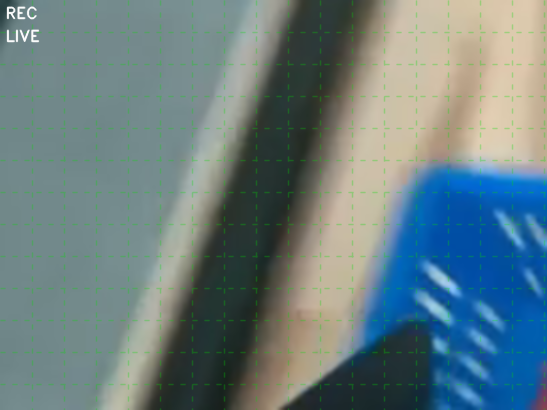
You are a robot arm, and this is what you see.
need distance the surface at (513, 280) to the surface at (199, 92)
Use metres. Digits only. 1.4
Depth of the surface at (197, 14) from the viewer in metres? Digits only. 1.7
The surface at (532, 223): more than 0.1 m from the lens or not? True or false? true
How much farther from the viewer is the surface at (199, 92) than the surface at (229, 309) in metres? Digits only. 1.3
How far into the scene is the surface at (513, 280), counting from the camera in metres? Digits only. 0.2
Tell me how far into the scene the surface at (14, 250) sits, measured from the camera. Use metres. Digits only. 1.6
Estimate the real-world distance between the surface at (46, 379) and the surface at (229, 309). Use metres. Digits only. 1.2
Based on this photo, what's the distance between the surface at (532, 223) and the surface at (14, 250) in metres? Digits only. 1.5
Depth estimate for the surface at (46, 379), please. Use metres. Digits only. 1.4
